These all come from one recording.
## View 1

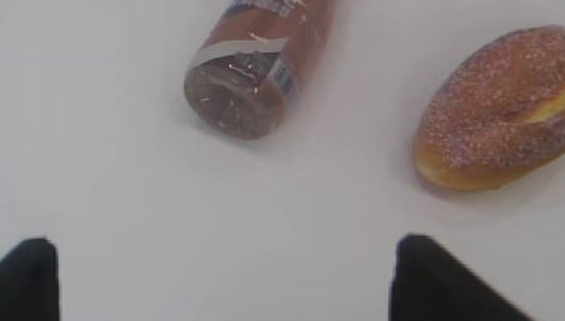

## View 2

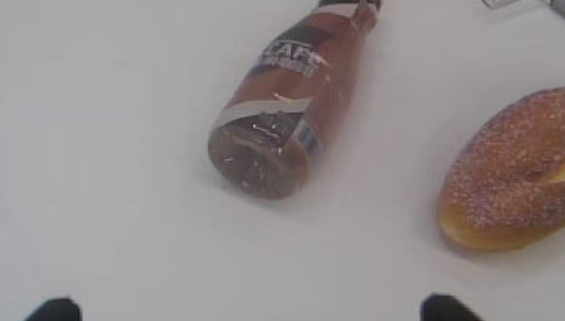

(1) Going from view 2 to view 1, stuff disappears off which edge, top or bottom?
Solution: Top
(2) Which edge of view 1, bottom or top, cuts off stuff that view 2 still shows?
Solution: Top
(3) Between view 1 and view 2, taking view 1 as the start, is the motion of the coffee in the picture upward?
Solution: No
